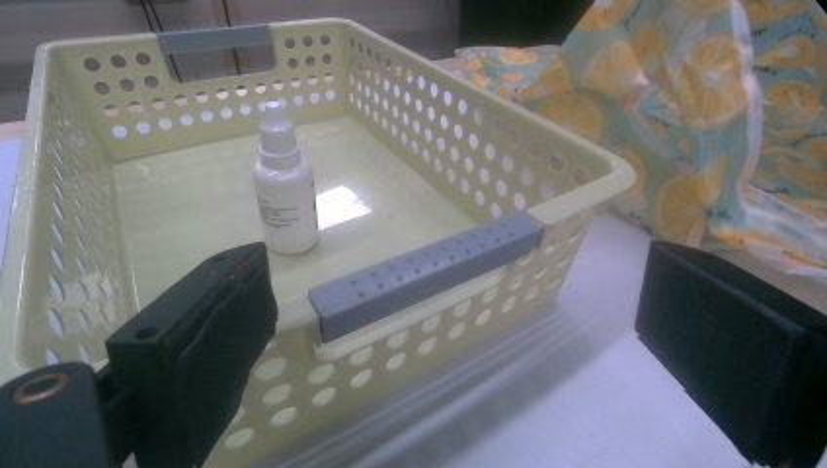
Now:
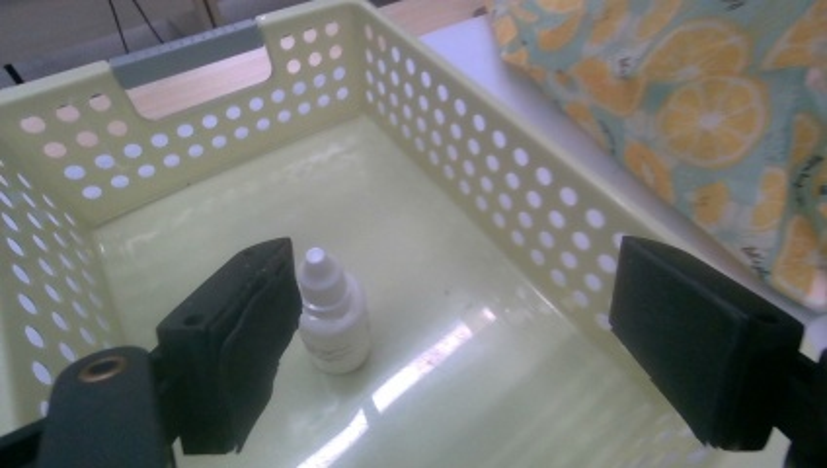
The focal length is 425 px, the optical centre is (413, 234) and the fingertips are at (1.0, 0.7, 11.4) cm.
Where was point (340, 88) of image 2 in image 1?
[328, 90]
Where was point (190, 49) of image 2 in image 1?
[219, 34]
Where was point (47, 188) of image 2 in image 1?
[88, 118]
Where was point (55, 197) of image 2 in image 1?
[91, 128]
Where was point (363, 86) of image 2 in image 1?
[347, 89]
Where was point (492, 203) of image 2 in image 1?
[443, 158]
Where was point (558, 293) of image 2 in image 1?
[477, 210]
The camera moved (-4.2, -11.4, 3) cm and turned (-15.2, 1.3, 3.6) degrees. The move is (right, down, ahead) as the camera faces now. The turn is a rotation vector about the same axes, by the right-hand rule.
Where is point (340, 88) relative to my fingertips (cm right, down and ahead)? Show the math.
Match in image 1: (328, 90)
Lens distortion: small
Without the rotation = (328, 90) rotated by (15.2, -1.3, -3.6) degrees = (291, -46)
Disparity in y = -46 - 88 = -134 px
Pixels from centre = -46 - 234 = -280 px
Depth = (focal length · move down - pixels from centre · move ahead) / disparity = (425 · (-11.4) - (-280) · 3) / (-134) = (-4845 - (-840)) / (-134) = -4005 / (-134) = 29.9 cm
Right of the camera = (x - centre x) · depth / focal length = (340 - 413) · 29.9 / 425 = -5.1 cm
Down from the camera = (y - centre y) · depth / focal length = (88 - 234) · 29.9 / 425 = -10.3 cm
From the fingertips = (right, down, depth) - fingertips = (-5.1, -10.3, 29.9) - (1.0, 0.7, 11.4) = (-6.1, -11.0, 18.5) cm
Between the fingers? no
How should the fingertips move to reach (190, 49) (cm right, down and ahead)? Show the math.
Match in image 1: (219, 34)
Lens distortion: small
Without the rotation = (219, 34) rotated by (15.2, -1.3, -3.6) degrees = (151, -115)
Disparity in y = -115 - 49 = -164 px
Pixels from centre = -115 - 234 = -349 px
Depth = (focal length · move down - pixels from centre · move ahead) / disparity = (425 · (-11.4) - (-349) · 3) / (-164) = (-4845 - (-1047)) / (-164) = -3798 / (-164) = 23.2 cm
Right of the camera ≈ -12.4 cm
Down from the camera ≈ -10.2 cm
From the fingertips = (right, down, depth) - fingertips = (-12.4, -10.2, 23.2) - (1.0, 0.7, 11.4) = (-13.4, -10.9, 11.8) cm
Between the fingers? no
